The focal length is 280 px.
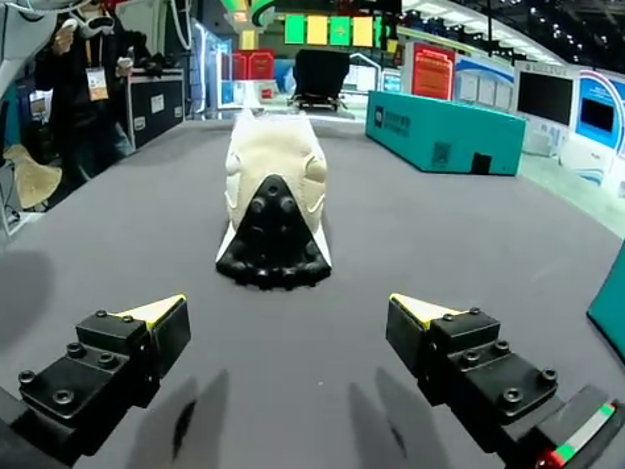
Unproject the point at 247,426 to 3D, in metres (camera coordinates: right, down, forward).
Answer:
(-0.030, 0.099, 0.115)

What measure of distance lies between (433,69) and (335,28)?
2690 millimetres

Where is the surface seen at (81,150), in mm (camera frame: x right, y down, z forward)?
(-1073, -357, 927)

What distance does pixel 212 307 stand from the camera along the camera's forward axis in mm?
186

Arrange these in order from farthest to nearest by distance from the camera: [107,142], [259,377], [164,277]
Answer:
[107,142] > [164,277] > [259,377]

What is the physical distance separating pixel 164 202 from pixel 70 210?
0.148 metres

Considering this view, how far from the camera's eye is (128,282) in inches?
7.50

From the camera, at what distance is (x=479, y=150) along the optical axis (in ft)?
1.617

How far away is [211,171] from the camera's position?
0.433 metres

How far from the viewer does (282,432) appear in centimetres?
11.4

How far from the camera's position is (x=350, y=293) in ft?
0.696

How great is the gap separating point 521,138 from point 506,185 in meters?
0.142

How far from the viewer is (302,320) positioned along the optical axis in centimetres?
18.5

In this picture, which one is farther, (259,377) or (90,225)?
(90,225)

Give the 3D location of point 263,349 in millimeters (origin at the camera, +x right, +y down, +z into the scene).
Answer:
(-29, 72, 160)

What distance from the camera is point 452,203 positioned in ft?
1.240

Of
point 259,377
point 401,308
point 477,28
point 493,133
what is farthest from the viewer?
point 477,28

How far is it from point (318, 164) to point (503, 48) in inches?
342.85

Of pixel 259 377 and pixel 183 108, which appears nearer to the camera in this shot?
pixel 259 377

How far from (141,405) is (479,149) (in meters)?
0.629

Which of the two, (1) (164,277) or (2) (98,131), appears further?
(2) (98,131)

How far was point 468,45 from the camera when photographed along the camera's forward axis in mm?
5497

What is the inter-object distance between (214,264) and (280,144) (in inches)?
4.64
